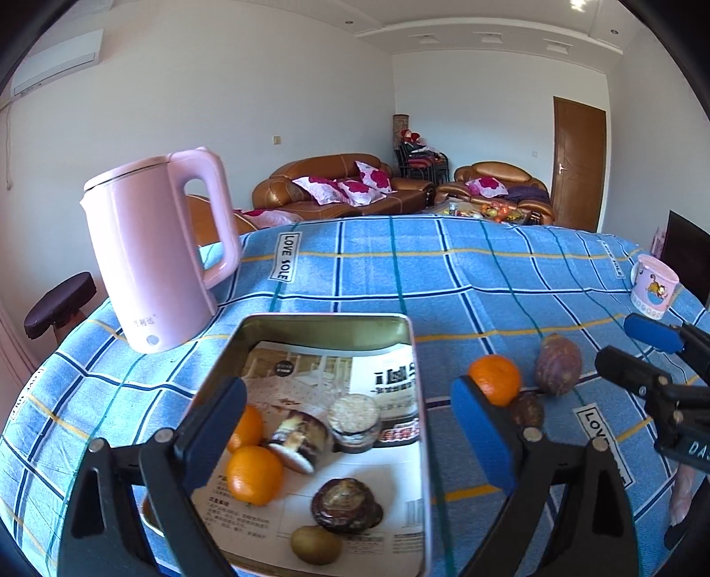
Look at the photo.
depth of the spot at pixel (x=251, y=306) Close to 32.1 centimetres.
depth of the paper-lined metal tin near (x=325, y=322) Close to 23.7 centimetres.
depth of the spot at pixel (x=191, y=124) Close to 158.4 centimetres.
depth of the pink kettle near (x=151, y=253) Close to 23.0 centimetres.
depth of the small white-topped jar near (x=355, y=418) Close to 16.0 centimetres.
depth of the round dark fruit near (x=347, y=506) Close to 11.6 centimetres.
How far into the scene is the spot at pixel (x=455, y=83), counting from the camera? Its depth is about 290.5 centimetres.
Estimate the true distance between the pink kettle near (x=151, y=253) and the round dark fruit near (x=347, y=506). My estimate is 28.7 centimetres.
